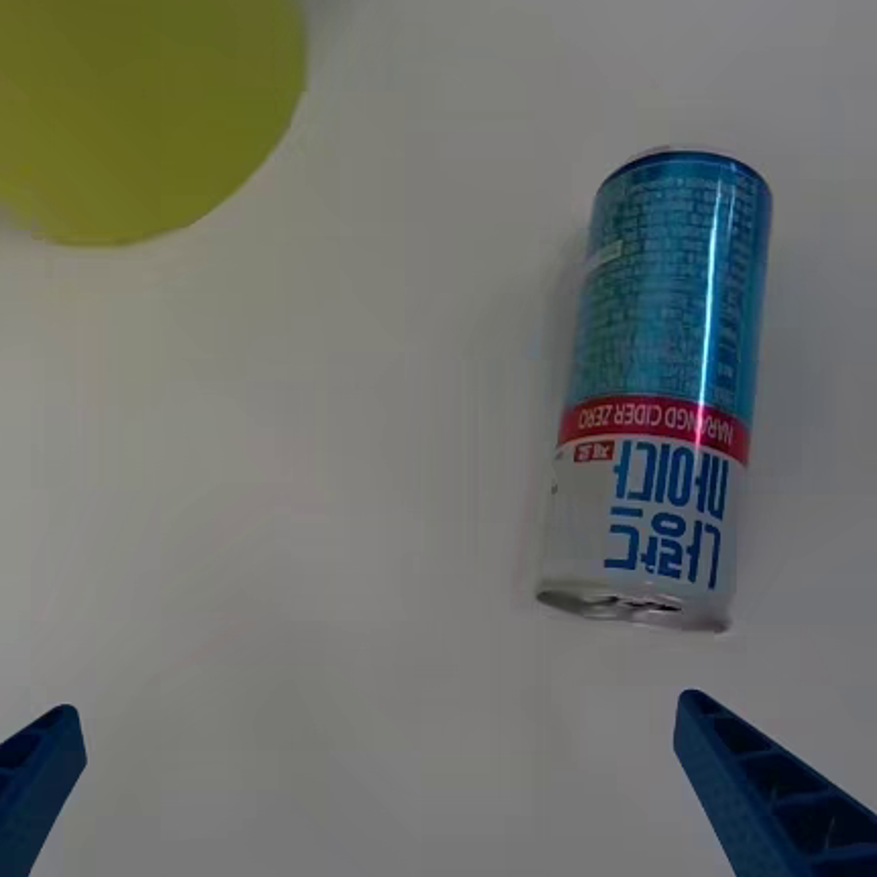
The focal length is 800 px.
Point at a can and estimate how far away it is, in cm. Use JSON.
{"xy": [652, 460], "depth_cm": 20.2}
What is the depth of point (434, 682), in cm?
24.5
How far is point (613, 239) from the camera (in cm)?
23.0
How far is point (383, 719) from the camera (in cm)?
24.6
